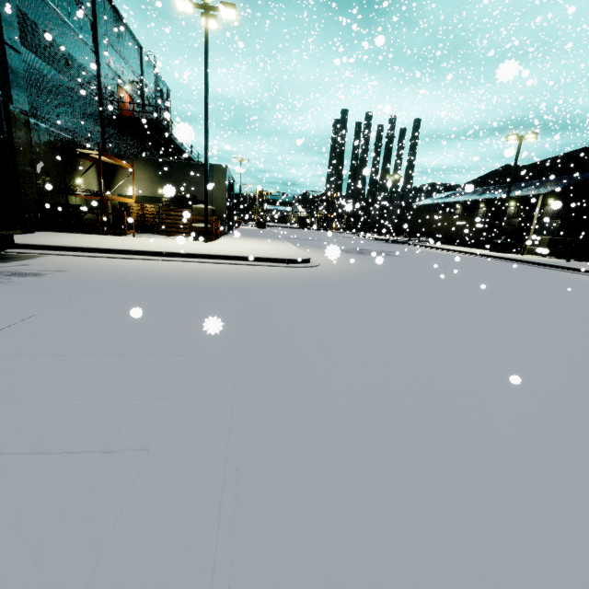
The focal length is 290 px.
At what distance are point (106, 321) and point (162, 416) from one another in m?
2.55

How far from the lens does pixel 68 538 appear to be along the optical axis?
143cm

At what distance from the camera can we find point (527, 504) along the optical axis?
1785 millimetres

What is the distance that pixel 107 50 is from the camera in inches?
796

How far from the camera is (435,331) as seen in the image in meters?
4.80

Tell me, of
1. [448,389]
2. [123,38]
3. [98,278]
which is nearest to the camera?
[448,389]

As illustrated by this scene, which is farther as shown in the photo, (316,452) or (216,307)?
(216,307)

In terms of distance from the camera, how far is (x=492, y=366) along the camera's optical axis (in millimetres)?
3656

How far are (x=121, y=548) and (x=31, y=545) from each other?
16.4 inches

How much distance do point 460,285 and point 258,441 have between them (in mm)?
9218

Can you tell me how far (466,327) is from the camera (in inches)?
203

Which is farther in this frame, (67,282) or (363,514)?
(67,282)

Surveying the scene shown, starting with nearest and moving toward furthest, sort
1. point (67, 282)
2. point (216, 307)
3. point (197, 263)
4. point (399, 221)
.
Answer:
point (216, 307) < point (67, 282) < point (197, 263) < point (399, 221)

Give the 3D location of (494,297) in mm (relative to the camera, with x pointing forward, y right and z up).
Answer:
(7906, 5374, -86)

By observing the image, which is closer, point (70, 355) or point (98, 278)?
point (70, 355)

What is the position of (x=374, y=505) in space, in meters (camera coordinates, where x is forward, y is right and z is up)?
(1.71, 0.46, -1.23)

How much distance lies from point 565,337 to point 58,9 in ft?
82.1

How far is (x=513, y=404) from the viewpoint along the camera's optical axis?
2.84 metres

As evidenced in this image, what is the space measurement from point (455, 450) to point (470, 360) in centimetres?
195

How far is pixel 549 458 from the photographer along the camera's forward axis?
2168 mm

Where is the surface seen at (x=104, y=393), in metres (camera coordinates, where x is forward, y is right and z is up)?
(2.55, -1.64, -0.86)

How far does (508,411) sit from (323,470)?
195 cm

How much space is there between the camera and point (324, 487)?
1.80 metres
